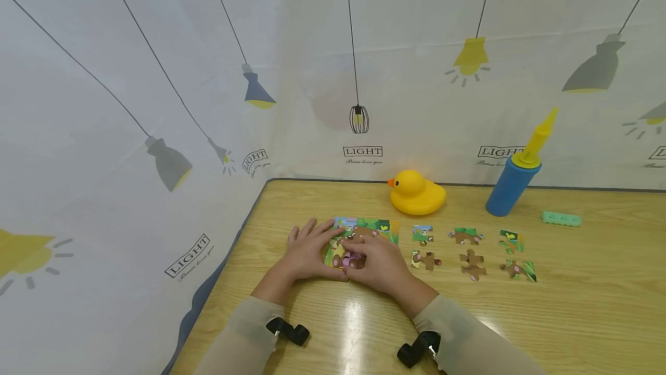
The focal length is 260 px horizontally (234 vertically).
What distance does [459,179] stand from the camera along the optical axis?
620mm

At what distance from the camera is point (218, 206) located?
52.3 centimetres

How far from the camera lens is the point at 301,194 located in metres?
0.700

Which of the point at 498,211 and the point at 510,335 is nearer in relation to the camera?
the point at 510,335

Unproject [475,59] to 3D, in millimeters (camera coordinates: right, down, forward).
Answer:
(232, -231, 422)

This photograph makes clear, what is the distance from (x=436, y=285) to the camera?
477mm

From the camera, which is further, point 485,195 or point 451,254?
point 485,195

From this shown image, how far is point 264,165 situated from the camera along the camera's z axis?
69.3cm

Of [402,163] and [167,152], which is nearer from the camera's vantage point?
[167,152]

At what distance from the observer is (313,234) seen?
573 mm

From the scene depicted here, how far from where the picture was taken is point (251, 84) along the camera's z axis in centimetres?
52.2

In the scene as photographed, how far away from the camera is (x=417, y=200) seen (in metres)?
0.572

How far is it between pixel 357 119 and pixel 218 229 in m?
0.383

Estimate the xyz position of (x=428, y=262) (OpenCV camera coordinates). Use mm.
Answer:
(189, 162, 511)

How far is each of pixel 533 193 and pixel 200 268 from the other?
0.720 metres

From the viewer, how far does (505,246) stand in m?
0.512

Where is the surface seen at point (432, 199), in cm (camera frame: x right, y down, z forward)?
(22.0, 2.9, 57.3)

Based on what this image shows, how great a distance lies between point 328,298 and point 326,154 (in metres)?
0.358

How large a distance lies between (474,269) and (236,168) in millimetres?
540

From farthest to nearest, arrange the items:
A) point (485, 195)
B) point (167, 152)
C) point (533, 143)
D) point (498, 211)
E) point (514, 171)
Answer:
point (485, 195)
point (498, 211)
point (514, 171)
point (533, 143)
point (167, 152)

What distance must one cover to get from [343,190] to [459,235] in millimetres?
296

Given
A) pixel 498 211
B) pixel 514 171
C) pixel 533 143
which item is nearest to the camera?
pixel 533 143

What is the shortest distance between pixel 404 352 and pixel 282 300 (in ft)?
0.705
